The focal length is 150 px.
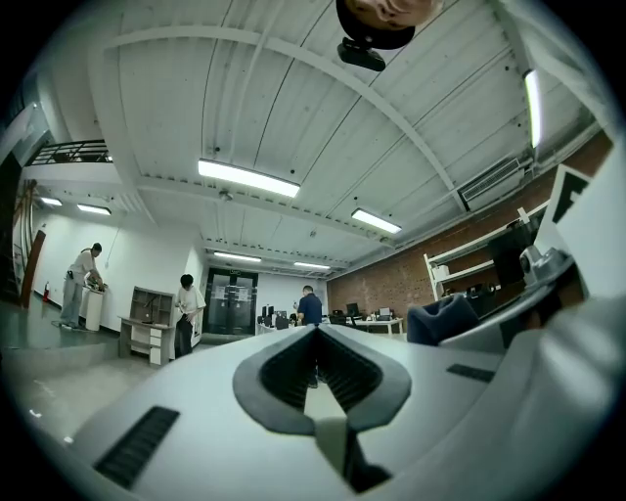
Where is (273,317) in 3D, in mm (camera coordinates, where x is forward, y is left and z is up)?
(3079, 871, -1491)

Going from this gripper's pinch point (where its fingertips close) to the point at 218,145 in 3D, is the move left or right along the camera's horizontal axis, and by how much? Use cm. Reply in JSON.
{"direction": "left", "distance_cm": 111.9}

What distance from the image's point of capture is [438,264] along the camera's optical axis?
8.702 feet

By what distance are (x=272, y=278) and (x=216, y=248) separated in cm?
218.2

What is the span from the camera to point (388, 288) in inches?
146.05

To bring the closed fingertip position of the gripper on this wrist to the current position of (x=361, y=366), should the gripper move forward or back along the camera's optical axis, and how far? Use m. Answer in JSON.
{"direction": "back", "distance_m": 0.041}

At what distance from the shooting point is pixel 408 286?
322.5cm

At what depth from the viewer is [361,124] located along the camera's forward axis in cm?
125.9

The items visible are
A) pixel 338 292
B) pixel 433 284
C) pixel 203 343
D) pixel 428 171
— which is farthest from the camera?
pixel 338 292

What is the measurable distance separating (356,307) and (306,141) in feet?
13.818

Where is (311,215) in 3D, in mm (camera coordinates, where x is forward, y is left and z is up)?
(2636, 11, 654)

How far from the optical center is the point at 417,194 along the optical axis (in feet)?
7.138

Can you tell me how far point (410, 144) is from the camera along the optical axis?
139.6cm

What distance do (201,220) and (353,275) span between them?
4678mm

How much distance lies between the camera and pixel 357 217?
2.214 metres

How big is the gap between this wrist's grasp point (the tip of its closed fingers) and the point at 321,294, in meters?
5.655

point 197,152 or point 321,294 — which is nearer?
point 197,152

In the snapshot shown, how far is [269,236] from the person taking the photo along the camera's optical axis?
3.407 m

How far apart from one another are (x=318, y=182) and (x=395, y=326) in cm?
377.8

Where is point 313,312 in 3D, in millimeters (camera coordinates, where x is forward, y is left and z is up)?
(2002, -20, -877)

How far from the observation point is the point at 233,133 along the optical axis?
109.2 cm

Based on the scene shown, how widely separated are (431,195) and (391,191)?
879 mm

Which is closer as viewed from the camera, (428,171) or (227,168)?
(227,168)

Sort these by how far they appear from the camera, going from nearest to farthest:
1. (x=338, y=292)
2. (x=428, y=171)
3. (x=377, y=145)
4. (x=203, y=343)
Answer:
(x=377, y=145)
(x=428, y=171)
(x=203, y=343)
(x=338, y=292)

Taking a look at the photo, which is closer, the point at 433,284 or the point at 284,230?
the point at 433,284

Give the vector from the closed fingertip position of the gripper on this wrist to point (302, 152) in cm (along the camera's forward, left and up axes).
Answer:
(147.0, 12.2, 126.1)

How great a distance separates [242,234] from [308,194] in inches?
76.19
